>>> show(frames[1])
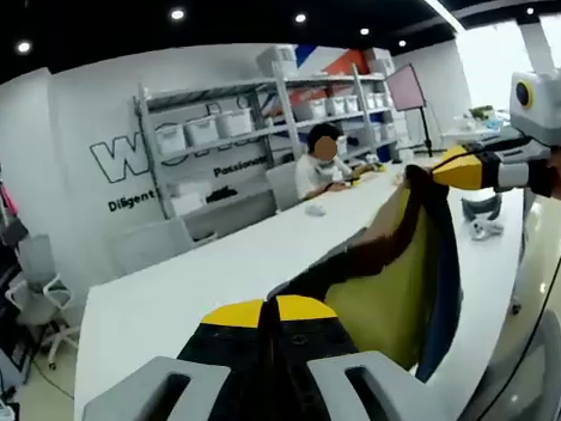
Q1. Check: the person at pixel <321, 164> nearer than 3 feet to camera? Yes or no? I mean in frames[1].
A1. no

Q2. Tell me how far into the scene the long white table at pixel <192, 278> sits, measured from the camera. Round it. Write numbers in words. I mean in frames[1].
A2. three feet

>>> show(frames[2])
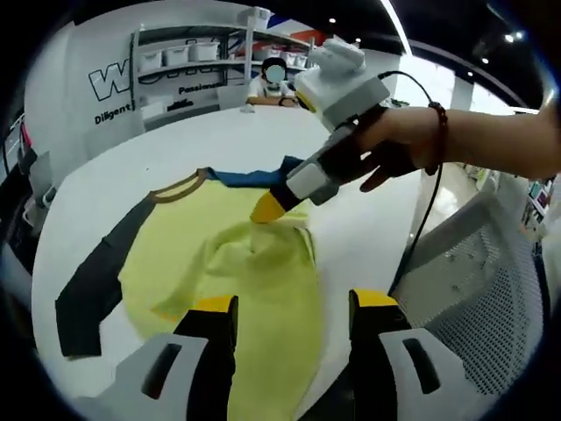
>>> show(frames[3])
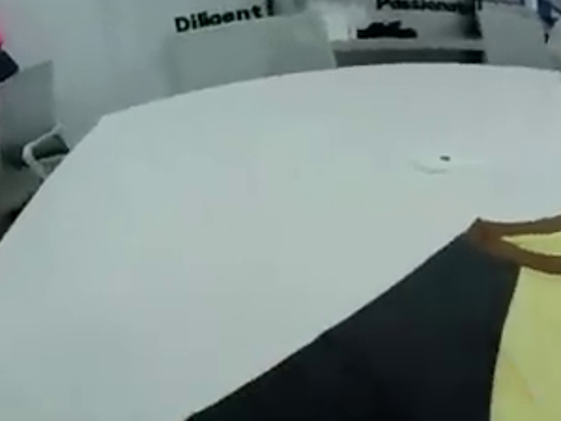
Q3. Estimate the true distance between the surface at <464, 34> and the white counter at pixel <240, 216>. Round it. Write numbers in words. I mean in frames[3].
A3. ten feet

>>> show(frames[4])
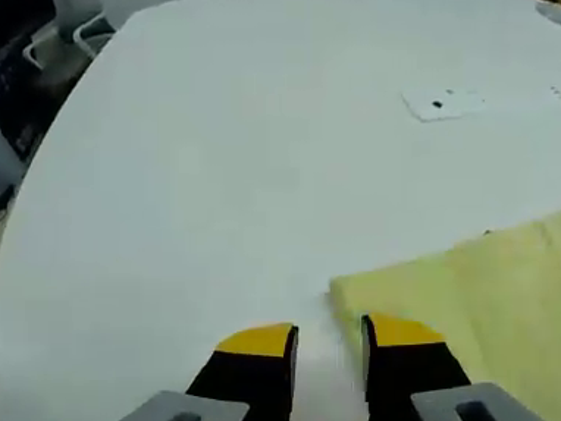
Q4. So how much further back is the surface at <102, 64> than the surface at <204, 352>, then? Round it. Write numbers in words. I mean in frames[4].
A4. one foot

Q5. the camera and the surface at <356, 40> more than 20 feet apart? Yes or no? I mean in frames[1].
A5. no

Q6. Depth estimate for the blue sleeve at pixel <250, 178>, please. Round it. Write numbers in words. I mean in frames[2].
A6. one foot

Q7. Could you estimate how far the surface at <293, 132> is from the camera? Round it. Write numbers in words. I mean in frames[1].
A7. nine feet

